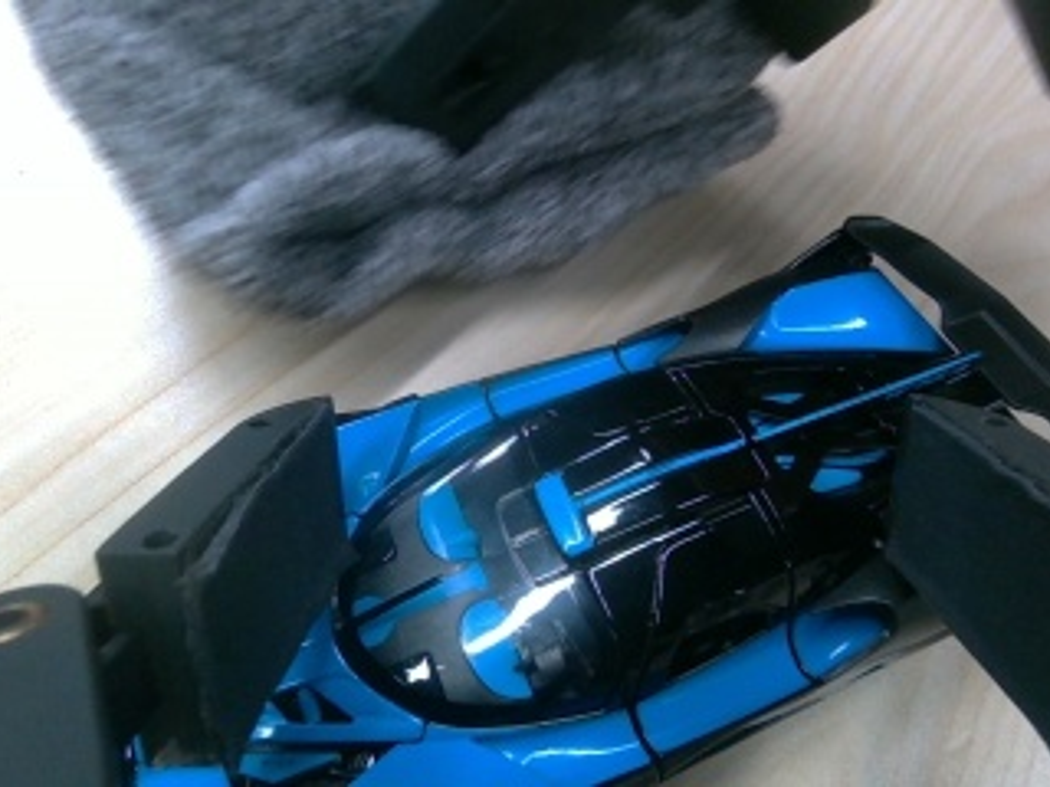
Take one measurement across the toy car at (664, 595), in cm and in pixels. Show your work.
Physical size: about 6.2 cm
Opposite edges: (573, 358), (722, 747)
Size in pixels = sqrt((722 - 573)^2 + (747 - 358)^2) = 417 px
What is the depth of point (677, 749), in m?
0.089
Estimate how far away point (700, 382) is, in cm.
10.9
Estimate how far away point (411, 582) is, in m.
0.098
